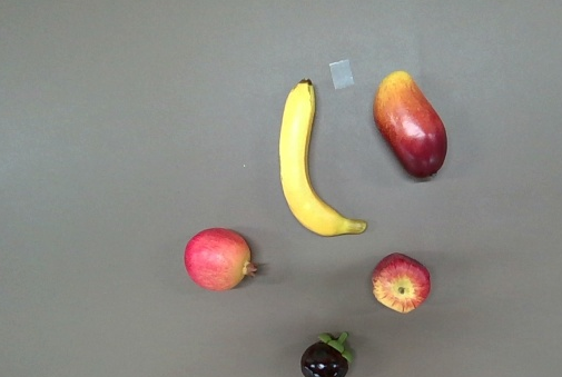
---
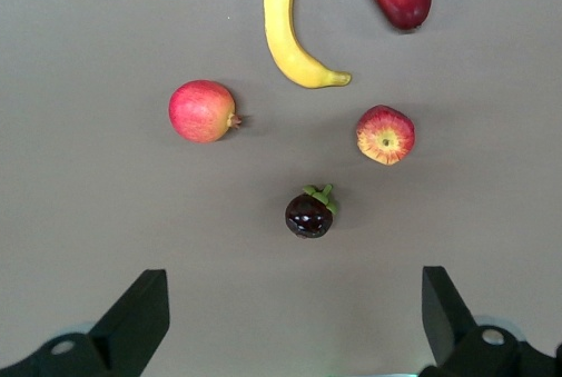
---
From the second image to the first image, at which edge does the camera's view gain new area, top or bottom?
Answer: Top.
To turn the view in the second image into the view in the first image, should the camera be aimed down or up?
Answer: Up.
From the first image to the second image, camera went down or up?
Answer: Down.
